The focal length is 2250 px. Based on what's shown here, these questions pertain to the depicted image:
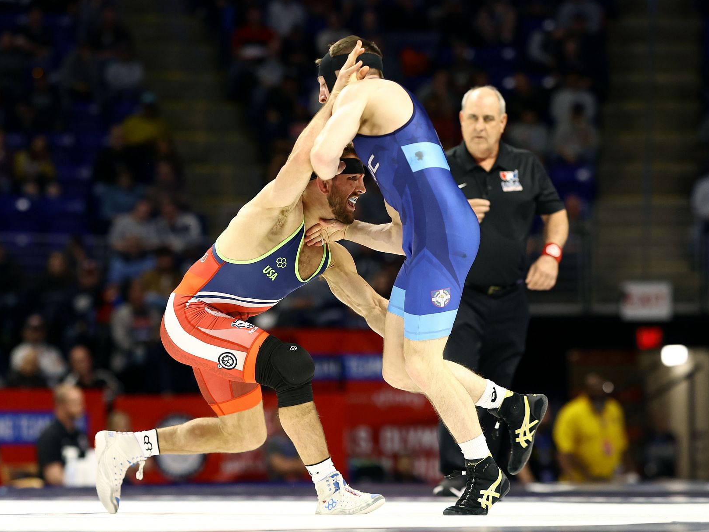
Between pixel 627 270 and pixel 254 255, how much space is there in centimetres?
1367

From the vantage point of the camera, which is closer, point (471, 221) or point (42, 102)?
point (471, 221)

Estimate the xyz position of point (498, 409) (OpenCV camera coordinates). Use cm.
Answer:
(58, 58, 911)

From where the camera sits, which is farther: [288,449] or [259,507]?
[288,449]

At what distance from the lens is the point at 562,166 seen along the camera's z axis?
23101 mm

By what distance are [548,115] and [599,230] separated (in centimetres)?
152

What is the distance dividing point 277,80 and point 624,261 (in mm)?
4760

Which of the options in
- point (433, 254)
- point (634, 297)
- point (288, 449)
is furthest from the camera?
point (634, 297)

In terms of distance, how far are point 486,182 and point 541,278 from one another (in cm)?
58

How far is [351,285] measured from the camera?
9.37m

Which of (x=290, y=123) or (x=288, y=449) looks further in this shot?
(x=290, y=123)

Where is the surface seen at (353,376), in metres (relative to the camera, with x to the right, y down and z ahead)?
(-0.01, 0.88, 17.89)

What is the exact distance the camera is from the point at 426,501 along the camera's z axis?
1003 centimetres

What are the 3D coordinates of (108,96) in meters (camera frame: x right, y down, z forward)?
(-2.68, -1.85, 24.50)

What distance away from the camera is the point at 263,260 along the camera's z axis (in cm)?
881

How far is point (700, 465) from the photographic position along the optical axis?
23.2 meters

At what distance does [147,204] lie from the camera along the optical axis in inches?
831

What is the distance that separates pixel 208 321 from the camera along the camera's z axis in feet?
29.0

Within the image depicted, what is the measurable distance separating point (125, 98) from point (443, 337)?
17006mm

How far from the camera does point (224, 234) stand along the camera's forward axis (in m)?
8.94

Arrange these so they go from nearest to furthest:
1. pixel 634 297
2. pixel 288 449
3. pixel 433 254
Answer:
pixel 433 254
pixel 288 449
pixel 634 297

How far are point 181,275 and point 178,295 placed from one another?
415 inches

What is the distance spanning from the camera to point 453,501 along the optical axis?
10006 millimetres
